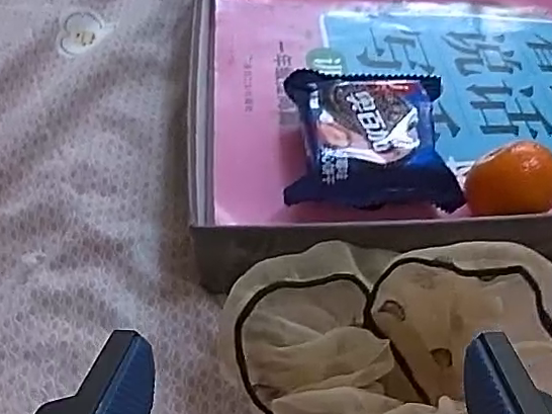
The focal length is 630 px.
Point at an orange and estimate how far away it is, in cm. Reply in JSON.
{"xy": [518, 178], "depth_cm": 22.2}
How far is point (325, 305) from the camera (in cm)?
17.9
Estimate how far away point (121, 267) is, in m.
0.221
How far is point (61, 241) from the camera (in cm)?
22.5
